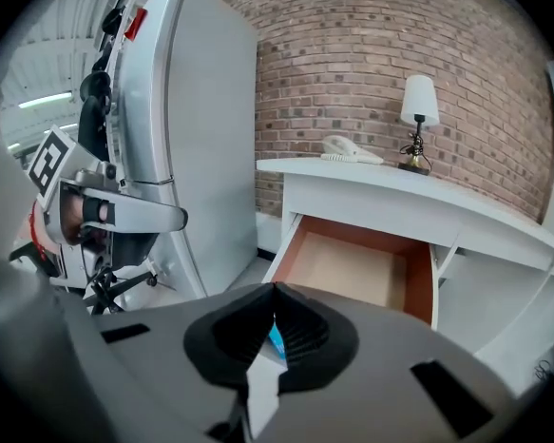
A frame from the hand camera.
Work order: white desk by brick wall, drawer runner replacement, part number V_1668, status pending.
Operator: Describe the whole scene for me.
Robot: A gripper with black jaws is in front of a white desk that stands against a brick wall, with one drawer pulled open. A telephone and a lamp with a white shade sit on the desktop. To the left are a tall grey cabinet or fridge and part of some robotic equipment with a black and white marker on it.
Operator: From the camera's point of view, which is nearer: pixel (x=289, y=80) or pixel (x=363, y=96)?
Robot: Pixel (x=363, y=96)
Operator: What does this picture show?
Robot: It shows a gripper's view of a white desk with an open drawer, with a telephone and a lamp on top and a brick wall behind.
Operator: Camera-to-pixel (x=237, y=112) range?
Robot: 53.0cm
Operator: As seen in the photo, which lies farther from the camera: the drawer at pixel (x=351, y=267) or pixel (x=353, y=121)?
Robot: Pixel (x=353, y=121)
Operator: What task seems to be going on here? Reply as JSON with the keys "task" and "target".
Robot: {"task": "opening or closing a drawer, or reaching into it", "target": "drawer of the white desk"}
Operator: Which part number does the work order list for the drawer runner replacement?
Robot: The work order lists part number V_1668.
